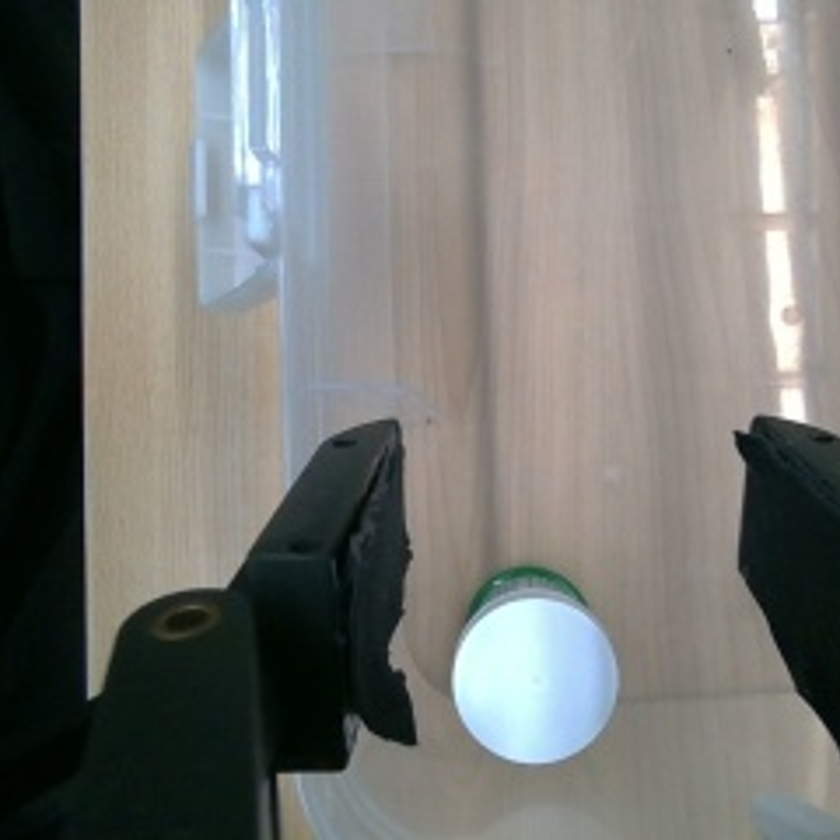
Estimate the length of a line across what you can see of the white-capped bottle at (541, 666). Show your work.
Physical size ≈ 4.0 cm
Edge pixels: (453, 666), (617, 666)
Size in pixels = 617 - 453 = 164 px
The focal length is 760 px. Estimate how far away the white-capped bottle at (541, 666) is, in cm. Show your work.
Depth = focal length · physical size / size in pixels = 760 · 4.0 / 164 = 18.5 cm
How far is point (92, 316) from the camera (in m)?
0.245
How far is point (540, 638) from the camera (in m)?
0.183
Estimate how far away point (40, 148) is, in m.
0.281
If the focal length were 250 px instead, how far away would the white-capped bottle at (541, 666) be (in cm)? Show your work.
Depth = focal length · physical size / size in pixels = 250 · 4.0 / 164 = 6.1 cm
